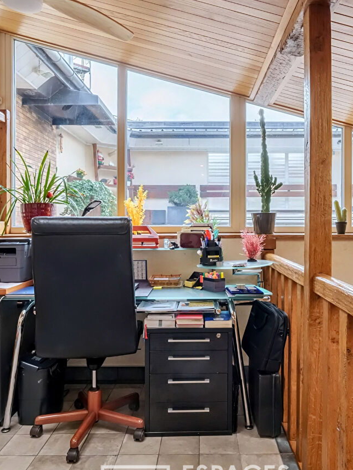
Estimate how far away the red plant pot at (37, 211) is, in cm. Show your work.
Edge pixels: (21, 213), (55, 213)
True span ≈ 25.0 cm
Apparent span = 55 − 21 = 34 px
Focal length ≈ 410 px
Distance = focal length × true span ÷ apparent span = 410 × 25.0 ÷ 34 = 301.5 cm
